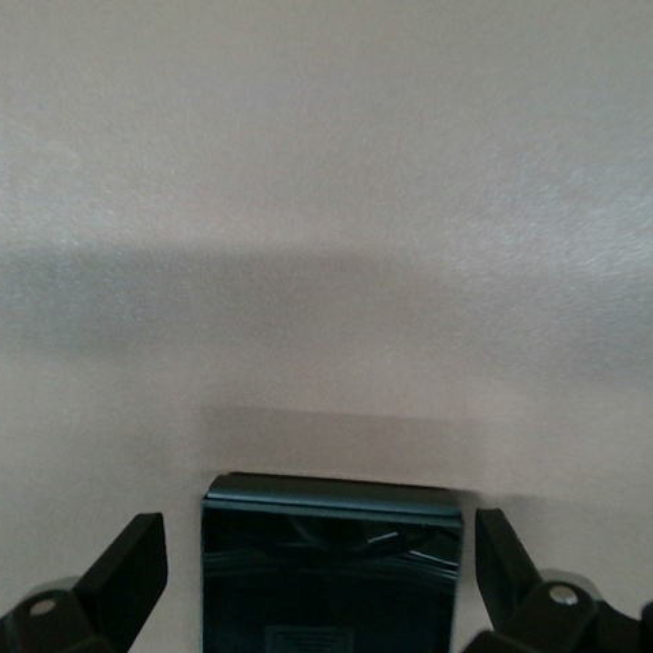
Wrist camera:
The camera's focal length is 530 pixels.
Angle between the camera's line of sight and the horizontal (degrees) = 81
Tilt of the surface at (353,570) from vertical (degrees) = 89
